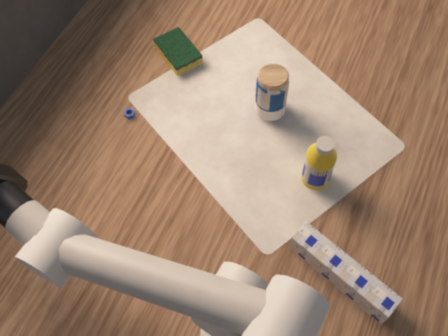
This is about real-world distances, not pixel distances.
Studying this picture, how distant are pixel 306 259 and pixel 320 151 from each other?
0.184m

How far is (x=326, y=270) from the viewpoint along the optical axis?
838 millimetres

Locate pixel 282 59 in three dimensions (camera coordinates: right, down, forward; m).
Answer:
(0.125, -0.232, 1.096)

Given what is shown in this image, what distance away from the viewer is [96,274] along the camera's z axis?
653 mm

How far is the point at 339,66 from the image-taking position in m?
1.086

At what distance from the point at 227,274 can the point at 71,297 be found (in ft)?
1.124

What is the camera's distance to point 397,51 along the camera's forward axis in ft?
3.621

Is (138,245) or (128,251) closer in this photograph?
(128,251)

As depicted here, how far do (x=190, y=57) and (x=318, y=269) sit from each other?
0.507 metres

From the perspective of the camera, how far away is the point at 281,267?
34.36 inches

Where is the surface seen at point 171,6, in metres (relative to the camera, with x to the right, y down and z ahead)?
(-0.121, -0.370, 1.179)

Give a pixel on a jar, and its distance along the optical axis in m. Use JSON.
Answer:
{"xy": [271, 92], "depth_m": 0.937}

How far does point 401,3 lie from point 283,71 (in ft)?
1.401

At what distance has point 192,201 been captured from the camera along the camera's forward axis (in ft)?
3.068

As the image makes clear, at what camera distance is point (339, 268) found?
0.823 meters

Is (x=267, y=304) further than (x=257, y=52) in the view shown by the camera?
No

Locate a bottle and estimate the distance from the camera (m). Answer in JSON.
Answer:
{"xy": [319, 164], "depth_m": 0.866}

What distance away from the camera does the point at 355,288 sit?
0.807 metres

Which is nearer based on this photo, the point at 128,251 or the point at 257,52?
the point at 128,251
